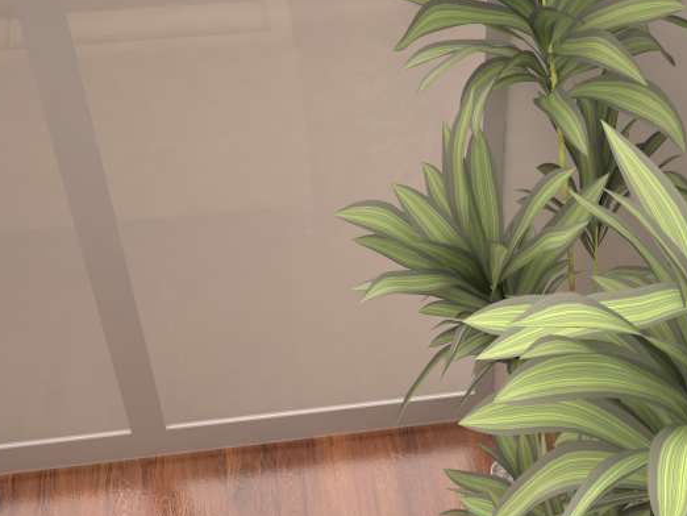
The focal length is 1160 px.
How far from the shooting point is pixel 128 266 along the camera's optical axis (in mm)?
3072

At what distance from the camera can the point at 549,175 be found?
6.63 ft

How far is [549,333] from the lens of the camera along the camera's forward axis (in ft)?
4.14

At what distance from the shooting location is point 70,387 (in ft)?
10.9

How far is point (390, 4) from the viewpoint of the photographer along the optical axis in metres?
2.68

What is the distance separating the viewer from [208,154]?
9.47 ft

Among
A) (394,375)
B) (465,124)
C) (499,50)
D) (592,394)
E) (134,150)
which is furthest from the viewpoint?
(394,375)

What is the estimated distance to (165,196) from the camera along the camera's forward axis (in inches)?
116

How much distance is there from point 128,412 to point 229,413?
287 mm

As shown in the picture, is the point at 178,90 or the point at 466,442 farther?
the point at 466,442

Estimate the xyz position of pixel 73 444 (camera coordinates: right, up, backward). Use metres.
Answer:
(-0.79, -0.55, -3.45)

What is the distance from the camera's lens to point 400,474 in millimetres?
3418

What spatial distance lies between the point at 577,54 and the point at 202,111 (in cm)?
106

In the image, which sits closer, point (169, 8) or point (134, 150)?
point (169, 8)

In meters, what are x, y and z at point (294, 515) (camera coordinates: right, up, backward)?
(-0.14, -0.74, -3.32)

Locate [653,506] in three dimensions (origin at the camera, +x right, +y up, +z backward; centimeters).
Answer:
(30, -24, -108)

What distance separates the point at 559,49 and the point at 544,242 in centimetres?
39

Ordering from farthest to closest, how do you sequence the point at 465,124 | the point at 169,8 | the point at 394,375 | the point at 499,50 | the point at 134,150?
the point at 394,375
the point at 134,150
the point at 169,8
the point at 499,50
the point at 465,124

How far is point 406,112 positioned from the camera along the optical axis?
2.86 m

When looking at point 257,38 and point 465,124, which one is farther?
point 257,38

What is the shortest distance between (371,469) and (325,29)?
1.36m

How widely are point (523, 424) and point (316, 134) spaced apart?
1565 millimetres

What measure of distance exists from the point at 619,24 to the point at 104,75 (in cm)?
123
